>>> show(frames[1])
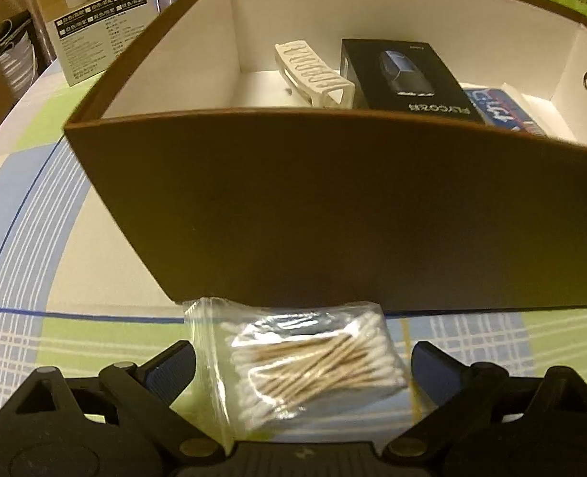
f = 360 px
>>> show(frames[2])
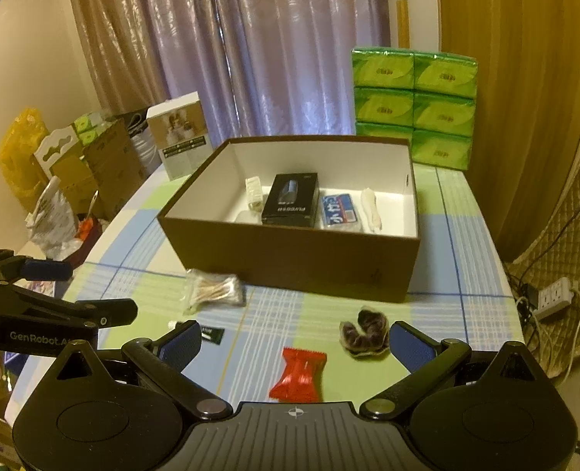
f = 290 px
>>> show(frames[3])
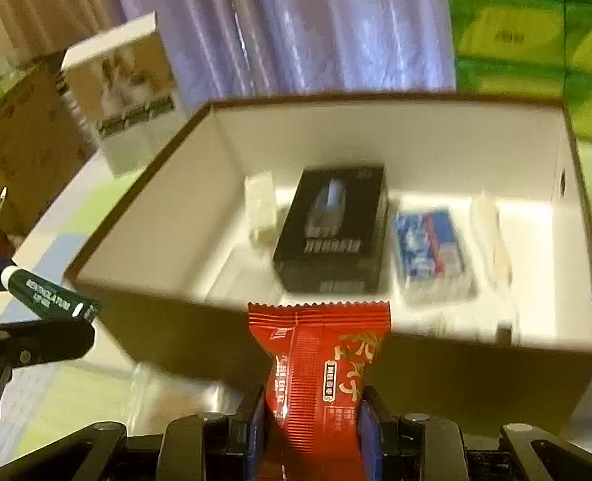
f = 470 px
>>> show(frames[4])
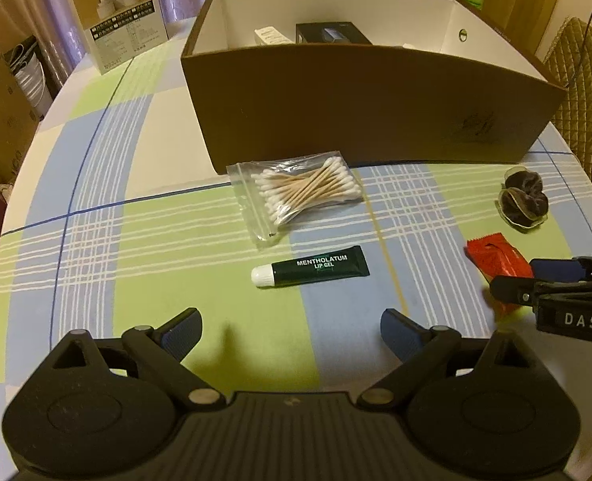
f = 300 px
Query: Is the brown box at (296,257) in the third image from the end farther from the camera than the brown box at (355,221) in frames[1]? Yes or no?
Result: Yes.
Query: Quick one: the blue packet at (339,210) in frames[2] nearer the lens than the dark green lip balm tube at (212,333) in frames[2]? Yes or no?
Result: No.
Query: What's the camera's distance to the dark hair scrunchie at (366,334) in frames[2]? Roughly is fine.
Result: 30 centimetres.
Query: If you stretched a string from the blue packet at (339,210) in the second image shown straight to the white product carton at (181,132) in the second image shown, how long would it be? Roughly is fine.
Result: 43 centimetres.
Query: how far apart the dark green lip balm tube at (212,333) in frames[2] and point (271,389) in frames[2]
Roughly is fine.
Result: 12 centimetres.
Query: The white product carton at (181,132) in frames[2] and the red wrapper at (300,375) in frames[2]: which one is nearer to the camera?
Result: The red wrapper.
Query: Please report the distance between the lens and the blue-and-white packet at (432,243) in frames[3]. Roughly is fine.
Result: 36 centimetres.
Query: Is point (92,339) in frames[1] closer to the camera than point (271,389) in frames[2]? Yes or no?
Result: Yes.
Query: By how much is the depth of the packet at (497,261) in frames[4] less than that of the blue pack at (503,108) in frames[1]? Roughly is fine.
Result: 4 centimetres.
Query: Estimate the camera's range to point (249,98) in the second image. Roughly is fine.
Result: 144 centimetres.
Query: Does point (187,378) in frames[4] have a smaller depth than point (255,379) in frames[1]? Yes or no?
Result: Yes.
